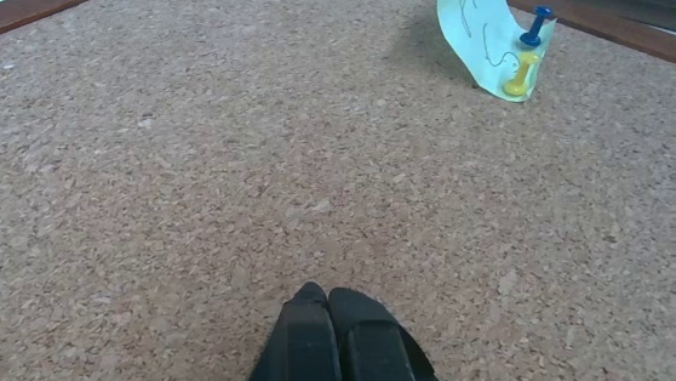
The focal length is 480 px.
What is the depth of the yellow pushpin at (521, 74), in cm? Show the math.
Actual span ≈ 1.5 cm
Edges: (512, 94), (533, 52)
Span in pixels = √((533 − 512)² + (94 − 52)²) = 47 px
Distance from the camera = focal length × actual span / span in pixels = 480 × 1.5 / 47 = 15.3 cm
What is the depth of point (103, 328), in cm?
10.1
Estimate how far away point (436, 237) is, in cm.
12.1
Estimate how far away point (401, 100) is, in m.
0.156
